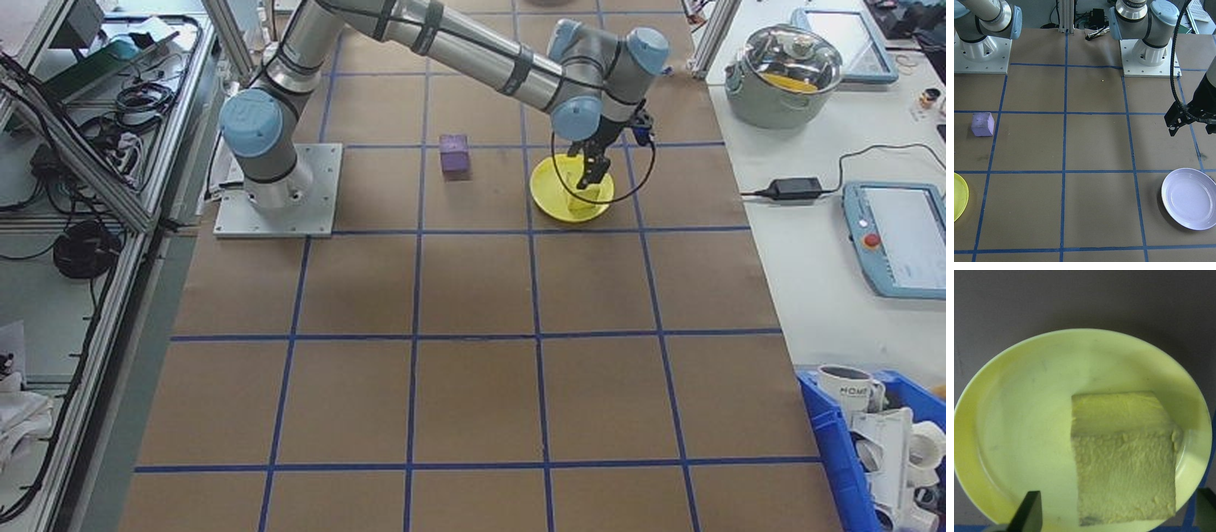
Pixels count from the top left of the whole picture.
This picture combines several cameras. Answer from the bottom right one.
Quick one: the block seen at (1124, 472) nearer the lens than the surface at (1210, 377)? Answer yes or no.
yes
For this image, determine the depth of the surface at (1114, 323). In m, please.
0.163 m
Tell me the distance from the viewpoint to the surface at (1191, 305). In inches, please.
6.3 in
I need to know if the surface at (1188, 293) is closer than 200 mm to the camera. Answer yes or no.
yes
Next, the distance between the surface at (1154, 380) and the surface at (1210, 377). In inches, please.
1.8 in
